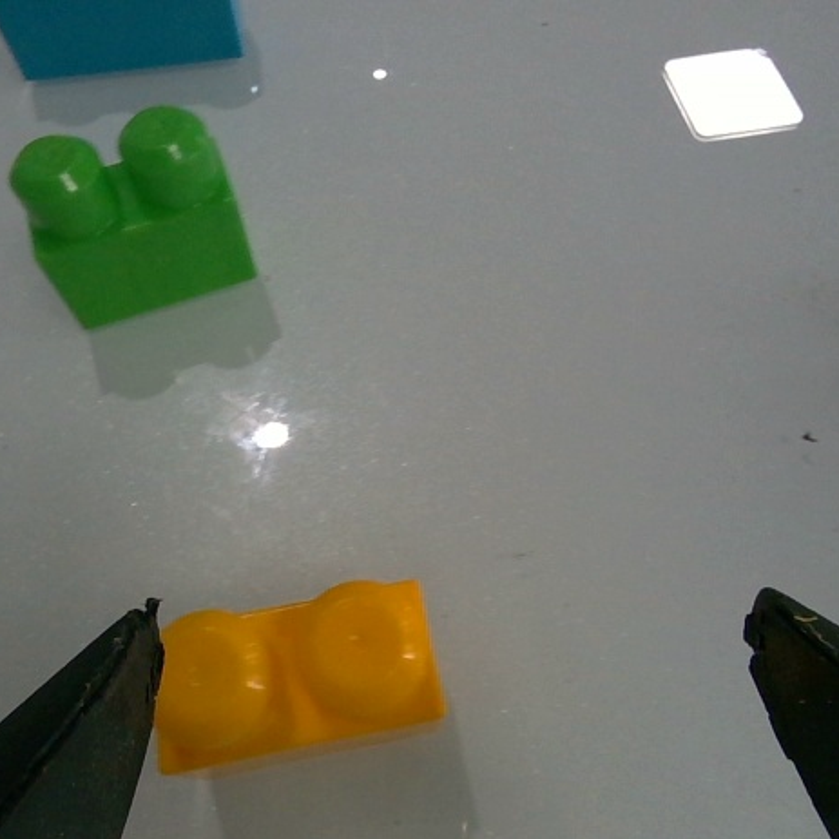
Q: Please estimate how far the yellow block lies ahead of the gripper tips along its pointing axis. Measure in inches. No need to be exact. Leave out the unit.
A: 1
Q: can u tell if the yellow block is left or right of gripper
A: left
